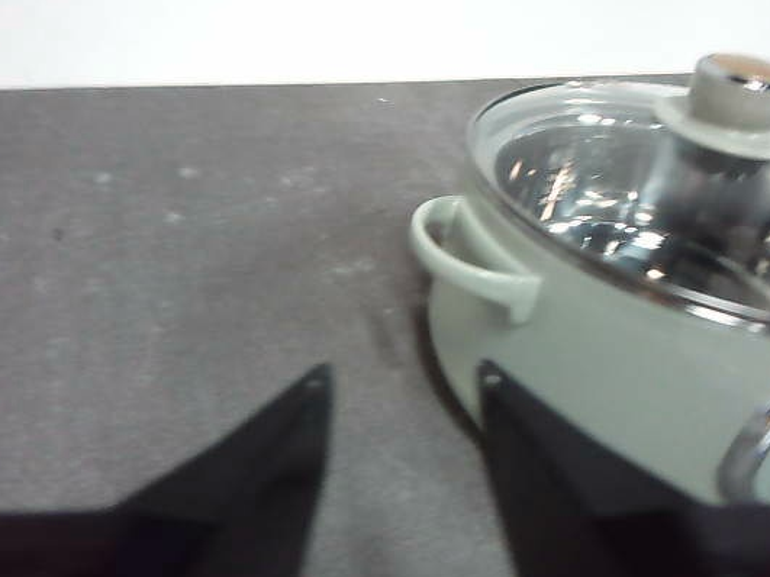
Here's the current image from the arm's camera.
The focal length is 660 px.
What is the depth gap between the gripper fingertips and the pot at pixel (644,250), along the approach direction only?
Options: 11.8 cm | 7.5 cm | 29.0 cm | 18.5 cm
29.0 cm

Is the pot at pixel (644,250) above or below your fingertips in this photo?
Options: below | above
above

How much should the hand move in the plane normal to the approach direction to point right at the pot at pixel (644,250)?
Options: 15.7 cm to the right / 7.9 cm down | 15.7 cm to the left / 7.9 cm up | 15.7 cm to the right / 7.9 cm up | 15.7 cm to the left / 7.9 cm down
15.7 cm to the right / 7.9 cm down

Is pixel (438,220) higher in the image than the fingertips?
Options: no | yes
yes

